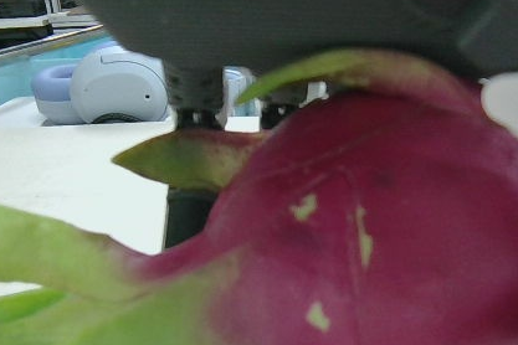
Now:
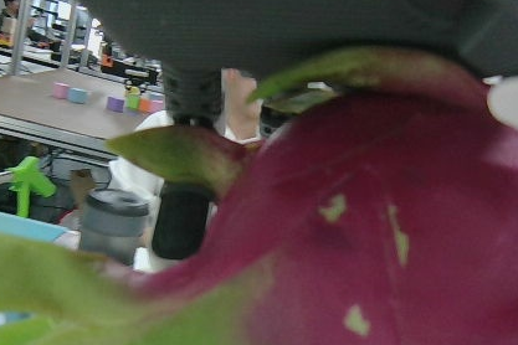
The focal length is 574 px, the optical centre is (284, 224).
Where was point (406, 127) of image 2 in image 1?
moved
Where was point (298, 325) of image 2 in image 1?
moved
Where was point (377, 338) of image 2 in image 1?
moved
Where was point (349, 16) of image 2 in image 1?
on the gripper
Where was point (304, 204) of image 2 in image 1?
moved
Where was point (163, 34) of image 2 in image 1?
on the gripper
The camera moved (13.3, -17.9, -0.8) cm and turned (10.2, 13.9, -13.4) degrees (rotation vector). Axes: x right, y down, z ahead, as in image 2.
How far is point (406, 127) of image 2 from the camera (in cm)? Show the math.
Match in image 1: it moved, so can't triangulate
Depth by eye ≈ 10.0 cm
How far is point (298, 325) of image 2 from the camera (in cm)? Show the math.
Match in image 1: it moved, so can't triangulate
Depth by eye ≈ 9.9 cm
